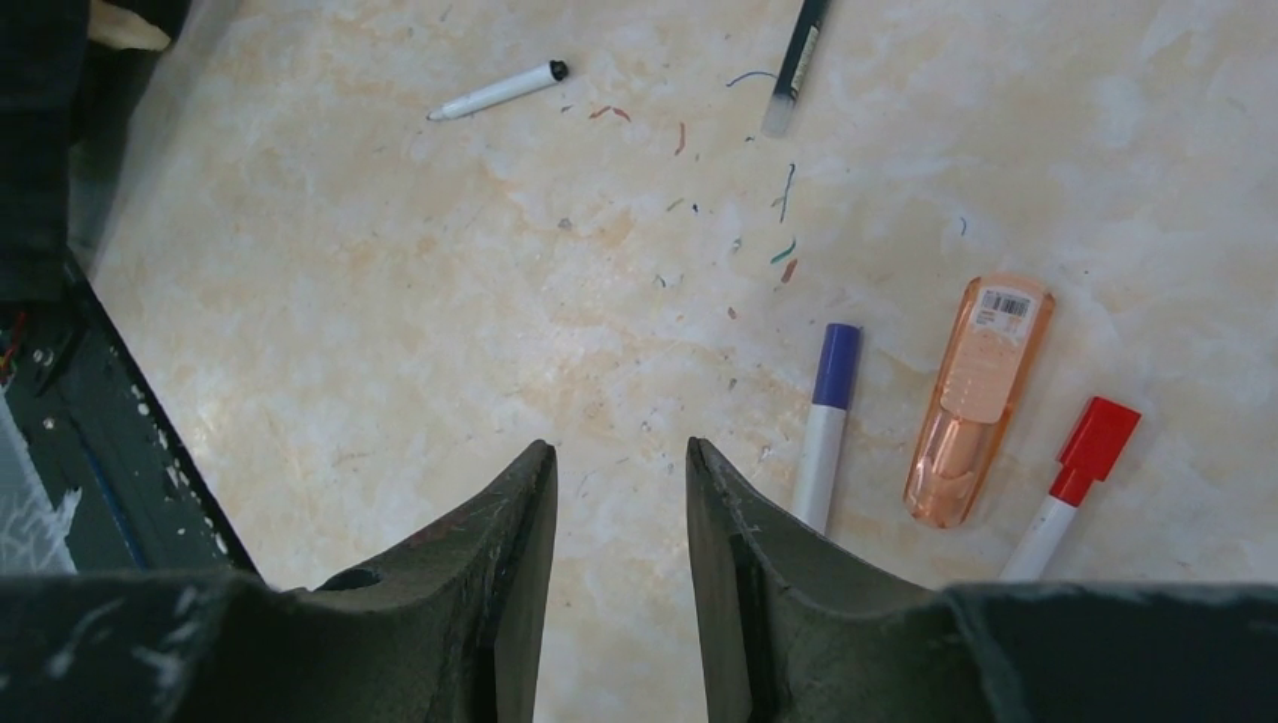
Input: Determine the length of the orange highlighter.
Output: Approximately 86mm
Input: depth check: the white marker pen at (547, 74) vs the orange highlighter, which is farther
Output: The white marker pen
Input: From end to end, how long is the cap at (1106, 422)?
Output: Approximately 34mm
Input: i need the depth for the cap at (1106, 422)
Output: Approximately 196mm
